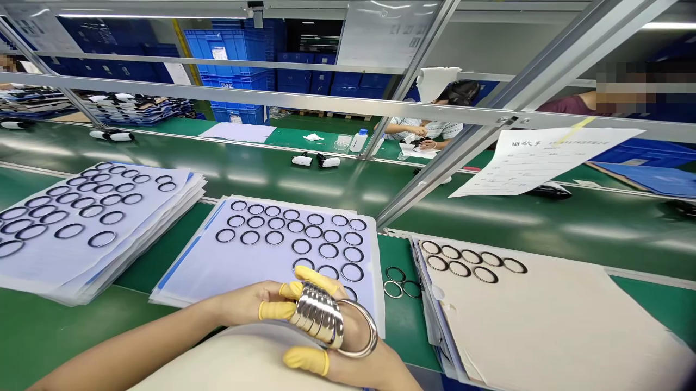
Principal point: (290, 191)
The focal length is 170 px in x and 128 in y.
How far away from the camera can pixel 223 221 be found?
1.797ft

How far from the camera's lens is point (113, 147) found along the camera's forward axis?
129.6 centimetres

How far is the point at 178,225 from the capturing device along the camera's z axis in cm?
67.3

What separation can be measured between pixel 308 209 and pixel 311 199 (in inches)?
29.85

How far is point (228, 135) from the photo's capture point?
1.288 meters

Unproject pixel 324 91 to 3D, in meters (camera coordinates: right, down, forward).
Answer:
(0.743, -2.944, 3.800)

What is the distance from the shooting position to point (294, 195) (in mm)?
1336

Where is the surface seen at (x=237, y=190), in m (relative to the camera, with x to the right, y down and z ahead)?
(-0.375, -0.008, 1.202)

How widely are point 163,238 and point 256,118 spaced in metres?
1.558

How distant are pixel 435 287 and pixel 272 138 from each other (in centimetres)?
129.9

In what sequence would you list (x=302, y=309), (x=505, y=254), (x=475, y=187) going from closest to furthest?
1. (x=302, y=309)
2. (x=475, y=187)
3. (x=505, y=254)

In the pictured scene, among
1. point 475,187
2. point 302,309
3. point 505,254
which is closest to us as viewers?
point 302,309

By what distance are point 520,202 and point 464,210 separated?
286 millimetres

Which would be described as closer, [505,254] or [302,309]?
[302,309]

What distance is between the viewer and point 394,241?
0.633m

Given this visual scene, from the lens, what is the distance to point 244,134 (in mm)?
1324

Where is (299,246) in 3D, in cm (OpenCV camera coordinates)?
(2.5, 20.5, 48.4)

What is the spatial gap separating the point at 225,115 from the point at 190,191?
134.2 cm

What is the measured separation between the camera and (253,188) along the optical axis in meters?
1.343

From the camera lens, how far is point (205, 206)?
76.8 centimetres

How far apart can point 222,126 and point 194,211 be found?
118.1cm
